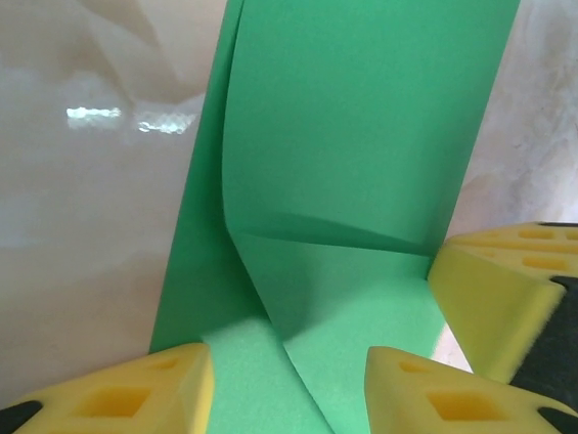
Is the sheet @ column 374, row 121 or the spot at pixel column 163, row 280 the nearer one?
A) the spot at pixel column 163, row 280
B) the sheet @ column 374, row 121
A) the spot at pixel column 163, row 280
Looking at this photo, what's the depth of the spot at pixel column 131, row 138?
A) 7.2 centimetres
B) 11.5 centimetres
A) 7.2 centimetres
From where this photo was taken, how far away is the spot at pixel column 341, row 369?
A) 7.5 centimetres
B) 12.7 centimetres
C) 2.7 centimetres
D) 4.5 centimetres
B) 12.7 centimetres
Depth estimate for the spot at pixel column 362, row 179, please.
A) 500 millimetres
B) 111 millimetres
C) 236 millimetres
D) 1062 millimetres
B) 111 millimetres
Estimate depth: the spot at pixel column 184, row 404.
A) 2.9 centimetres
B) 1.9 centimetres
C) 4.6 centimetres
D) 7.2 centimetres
D) 7.2 centimetres
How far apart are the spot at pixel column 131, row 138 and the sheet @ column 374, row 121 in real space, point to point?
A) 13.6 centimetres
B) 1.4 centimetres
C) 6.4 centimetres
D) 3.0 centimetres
C) 6.4 centimetres
